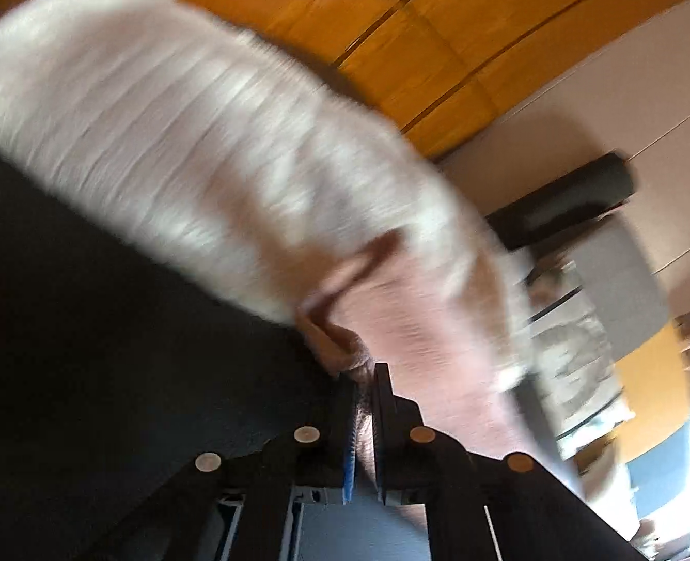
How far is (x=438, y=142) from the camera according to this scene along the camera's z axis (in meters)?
0.99

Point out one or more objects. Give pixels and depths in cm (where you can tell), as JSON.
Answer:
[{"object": "tiger-print cushion", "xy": [571, 355], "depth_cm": 61.3}, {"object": "cream ribbed knit garment", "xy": [174, 133]}, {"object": "dark table", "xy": [86, 340]}]

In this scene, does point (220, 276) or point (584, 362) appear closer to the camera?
point (220, 276)

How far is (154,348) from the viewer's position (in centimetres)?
12.4

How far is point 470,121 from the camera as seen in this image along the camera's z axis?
92.5 cm

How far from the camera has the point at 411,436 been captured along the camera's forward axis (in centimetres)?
7.6

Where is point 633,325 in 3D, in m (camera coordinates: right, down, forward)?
(0.791, 0.119, 0.607)

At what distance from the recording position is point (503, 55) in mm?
657

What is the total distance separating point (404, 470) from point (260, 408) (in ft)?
0.31

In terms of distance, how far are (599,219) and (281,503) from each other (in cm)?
99.3

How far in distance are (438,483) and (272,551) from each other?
0.04 meters

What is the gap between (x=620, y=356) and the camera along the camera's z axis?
618 millimetres

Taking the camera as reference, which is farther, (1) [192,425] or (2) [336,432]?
(1) [192,425]

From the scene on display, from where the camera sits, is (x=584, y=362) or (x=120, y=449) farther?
(x=584, y=362)

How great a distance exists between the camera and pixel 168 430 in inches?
4.33

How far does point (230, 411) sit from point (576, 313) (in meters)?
0.79

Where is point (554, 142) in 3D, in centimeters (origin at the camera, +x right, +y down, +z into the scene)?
(69.1, -46.8, 83.0)

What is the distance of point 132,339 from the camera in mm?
119
